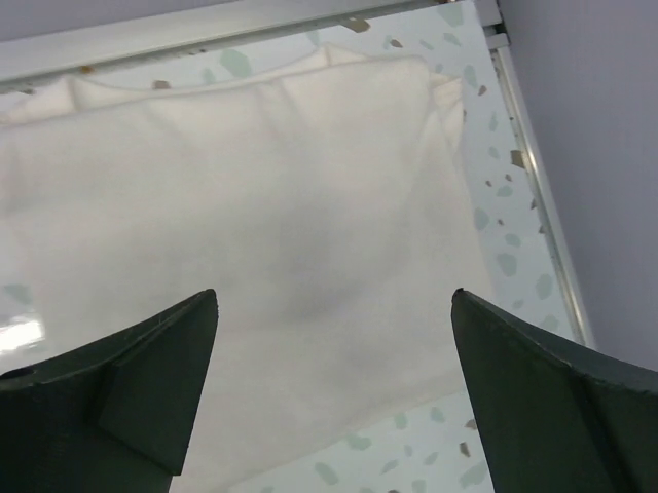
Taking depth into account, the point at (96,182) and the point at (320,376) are 6.8in apart.
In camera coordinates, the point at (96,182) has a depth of 8.7in.
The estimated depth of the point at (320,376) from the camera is 10.0in.
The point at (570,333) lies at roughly 12.2in from the camera.
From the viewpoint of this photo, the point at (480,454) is 11.3in away.
